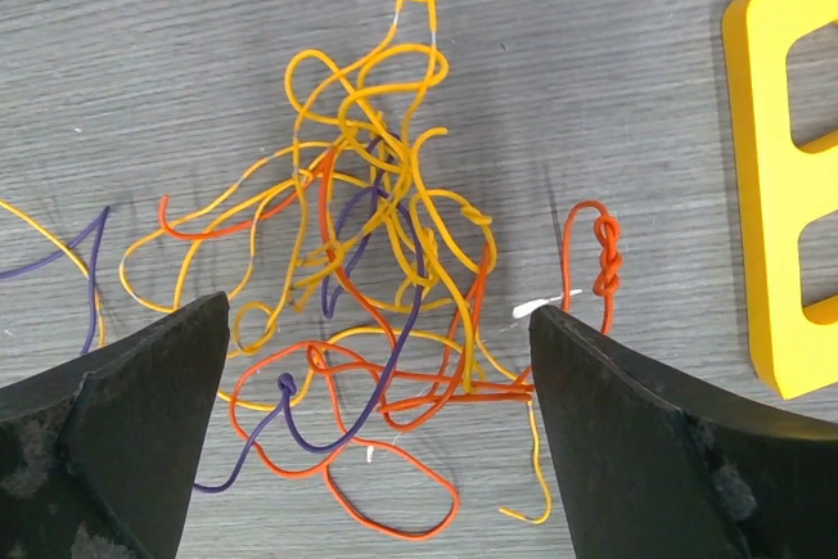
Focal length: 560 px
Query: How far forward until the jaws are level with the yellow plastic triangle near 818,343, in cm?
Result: 0.7
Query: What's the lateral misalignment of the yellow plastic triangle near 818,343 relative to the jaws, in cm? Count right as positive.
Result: 14.0
